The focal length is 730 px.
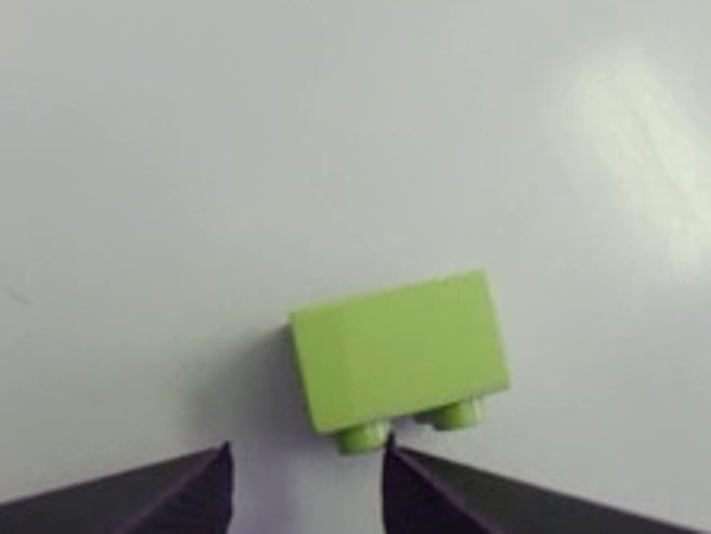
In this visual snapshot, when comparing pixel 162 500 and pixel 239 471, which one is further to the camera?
pixel 239 471

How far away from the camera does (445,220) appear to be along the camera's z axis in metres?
0.145

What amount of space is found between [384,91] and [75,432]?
92 millimetres

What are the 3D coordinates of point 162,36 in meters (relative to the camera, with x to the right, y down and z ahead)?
(-0.040, -0.048, 0.145)

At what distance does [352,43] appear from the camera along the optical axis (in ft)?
0.487

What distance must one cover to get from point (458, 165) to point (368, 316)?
5.1 centimetres

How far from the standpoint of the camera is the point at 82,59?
142 mm

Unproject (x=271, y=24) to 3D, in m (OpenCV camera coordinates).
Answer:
(-0.017, -0.051, 0.147)

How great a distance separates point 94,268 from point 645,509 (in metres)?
0.124

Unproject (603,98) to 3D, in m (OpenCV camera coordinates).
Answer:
(0.055, -0.037, 0.153)

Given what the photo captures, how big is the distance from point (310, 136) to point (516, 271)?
0.162ft

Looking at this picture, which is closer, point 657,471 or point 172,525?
point 172,525

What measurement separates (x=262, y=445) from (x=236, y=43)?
8.1 cm

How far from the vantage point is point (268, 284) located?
0.459ft

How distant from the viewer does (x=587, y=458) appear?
14.2 cm

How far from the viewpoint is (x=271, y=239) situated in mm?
141

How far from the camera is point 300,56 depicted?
0.147 m

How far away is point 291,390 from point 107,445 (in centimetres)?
3.7

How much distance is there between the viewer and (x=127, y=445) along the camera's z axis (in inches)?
5.23

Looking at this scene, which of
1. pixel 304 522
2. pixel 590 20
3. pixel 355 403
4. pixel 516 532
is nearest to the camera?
pixel 516 532

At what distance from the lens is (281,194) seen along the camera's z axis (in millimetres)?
143

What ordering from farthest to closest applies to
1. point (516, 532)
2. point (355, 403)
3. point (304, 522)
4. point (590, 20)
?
point (590, 20)
point (304, 522)
point (355, 403)
point (516, 532)

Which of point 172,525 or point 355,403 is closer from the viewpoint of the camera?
point 172,525
